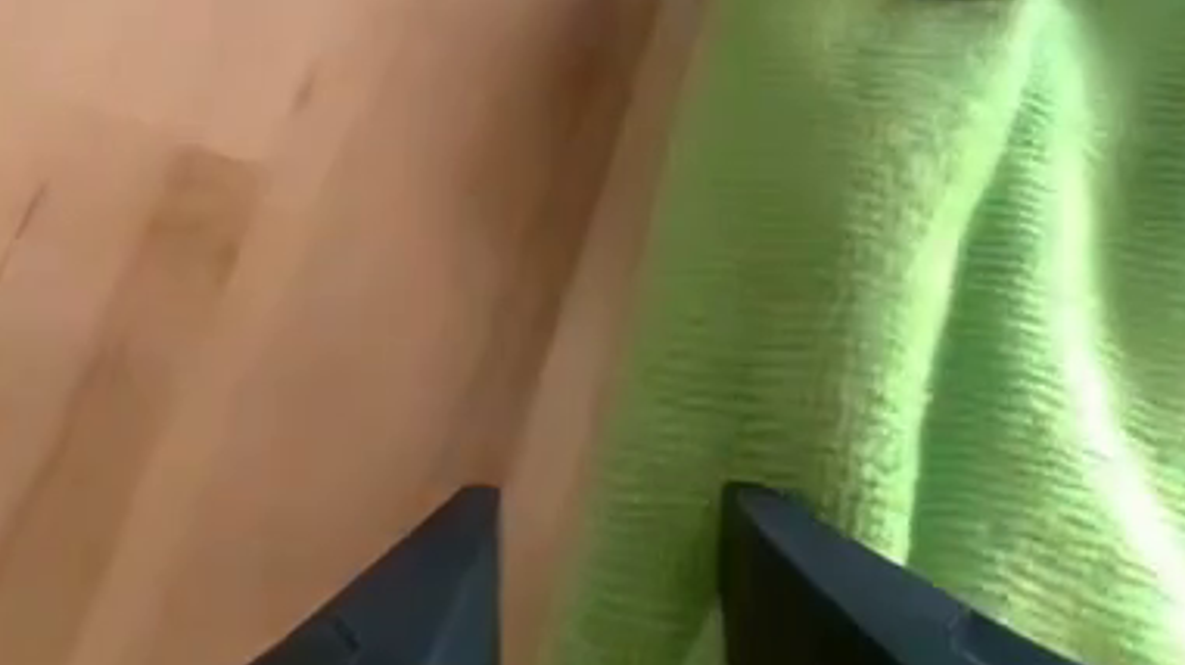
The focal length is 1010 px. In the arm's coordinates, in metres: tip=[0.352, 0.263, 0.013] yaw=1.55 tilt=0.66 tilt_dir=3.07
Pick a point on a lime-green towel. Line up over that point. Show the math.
Lime-green towel: at (1074, 284)
Spot straight below the gripper: (612, 529)
Gap right in the picture ≈ 0.062 m
Gap up in the picture ≈ 0.033 m
Picture right, in the arm's axes = (cos(yaw), sin(yaw)) = (cos(1.55), sin(1.55)) = (0.021, 1.000)
Picture up, in the arm's axes = (-sin(yaw), cos(yaw)) = (-1.000, 0.021)
Move = gap right * picture right + gap up * picture up = 0.062 * (0.021, 1.000) + 0.033 * (-1.000, 0.021) = (-0.032, 0.063) m
Goal = tip + move = (0.352, 0.263) + (-0.032, 0.063) = (0.320, 0.326) m
Length of the move = sqrt((-0.032)^2 + 0.063^2) = 0.071 m
Lined up already (within 0.02 m)? 0.071 >= 0.02, so no
